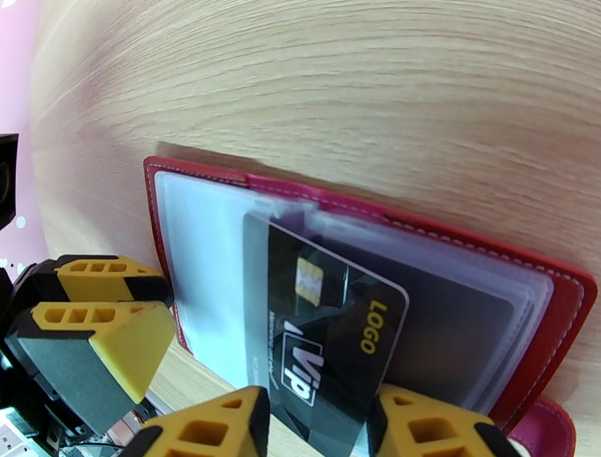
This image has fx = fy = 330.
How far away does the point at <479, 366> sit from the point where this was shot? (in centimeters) roughly 7.0 cm
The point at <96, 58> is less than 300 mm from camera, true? yes
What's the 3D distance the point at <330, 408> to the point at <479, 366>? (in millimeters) roughly 48 mm
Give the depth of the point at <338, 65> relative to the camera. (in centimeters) roughly 7.3 cm
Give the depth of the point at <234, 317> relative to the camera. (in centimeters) roughly 11.8 cm
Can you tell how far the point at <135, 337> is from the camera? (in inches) roughly 4.1 in
